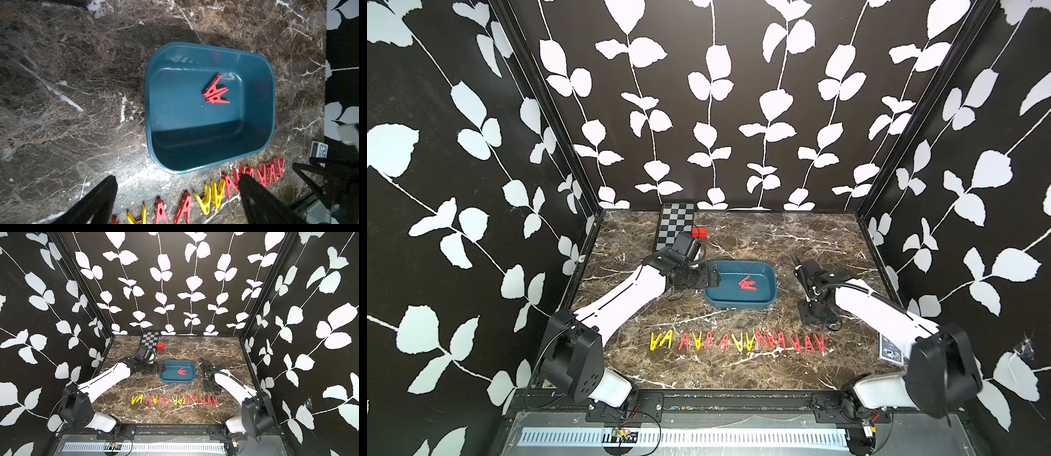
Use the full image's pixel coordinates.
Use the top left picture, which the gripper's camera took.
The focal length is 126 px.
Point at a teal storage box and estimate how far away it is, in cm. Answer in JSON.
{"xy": [175, 120], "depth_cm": 23.1}
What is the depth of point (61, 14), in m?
0.17
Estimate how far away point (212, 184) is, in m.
0.27
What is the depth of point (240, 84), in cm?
28.9
